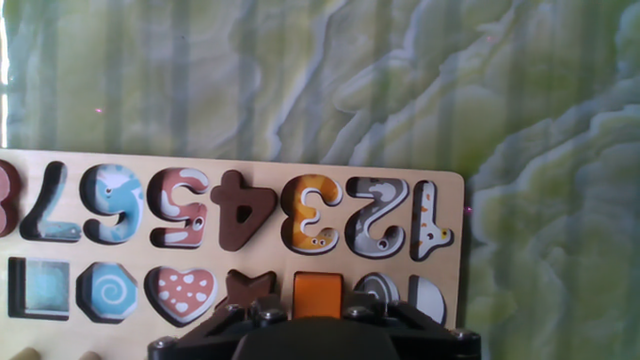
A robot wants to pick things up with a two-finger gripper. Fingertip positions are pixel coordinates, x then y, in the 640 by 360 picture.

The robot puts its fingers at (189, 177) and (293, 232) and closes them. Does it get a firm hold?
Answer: Yes

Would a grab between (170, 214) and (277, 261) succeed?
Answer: No

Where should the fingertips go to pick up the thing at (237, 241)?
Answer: [[204, 182], [274, 231]]

